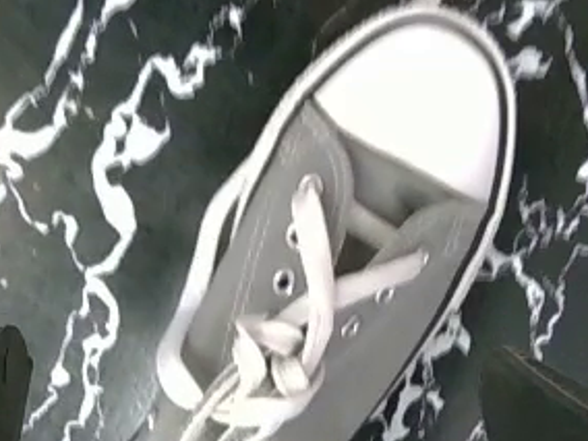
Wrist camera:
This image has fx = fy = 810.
- Give the pixel coordinates of the crossed knot.
- (257, 353)
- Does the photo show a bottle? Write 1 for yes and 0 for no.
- 0
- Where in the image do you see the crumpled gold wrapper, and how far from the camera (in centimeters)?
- I can't tell, because I don't see any crumpled gold wrapper.
- Could you estimate how far the surface at (54, 208) is from the camera? No need to be exact.
- about 31 centimetres
